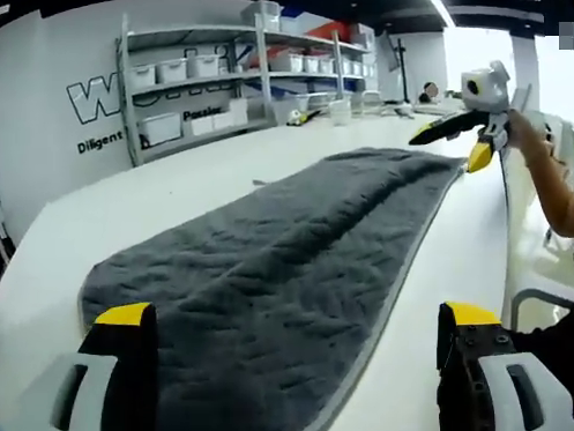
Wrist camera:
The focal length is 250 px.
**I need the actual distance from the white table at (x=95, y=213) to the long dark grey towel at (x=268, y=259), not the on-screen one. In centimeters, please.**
51.8

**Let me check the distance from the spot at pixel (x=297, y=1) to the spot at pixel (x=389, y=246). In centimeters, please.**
450.4

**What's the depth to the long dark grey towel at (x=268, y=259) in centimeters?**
21.3

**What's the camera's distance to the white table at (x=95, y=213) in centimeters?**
46.3

